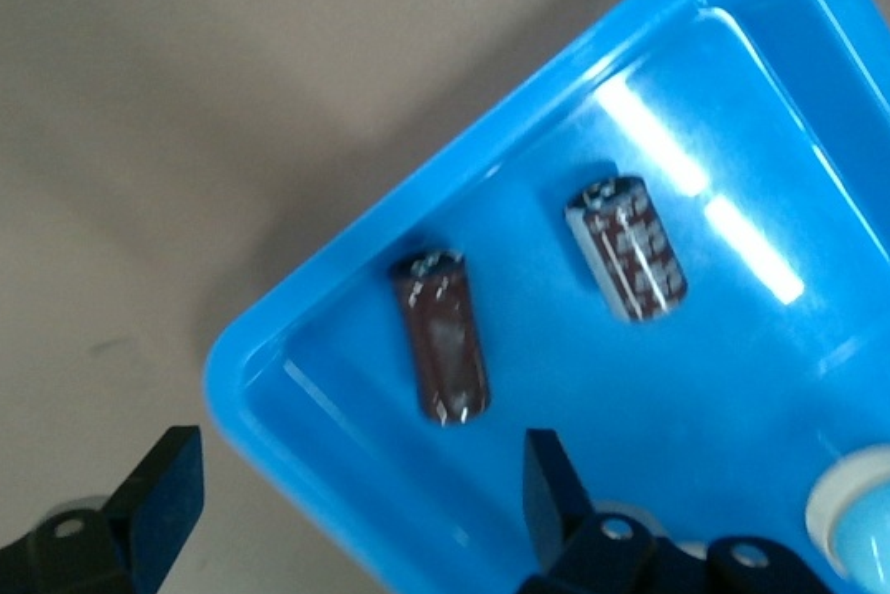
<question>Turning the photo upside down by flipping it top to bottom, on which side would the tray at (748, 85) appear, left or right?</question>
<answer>right</answer>
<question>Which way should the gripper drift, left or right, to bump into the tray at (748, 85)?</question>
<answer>right</answer>
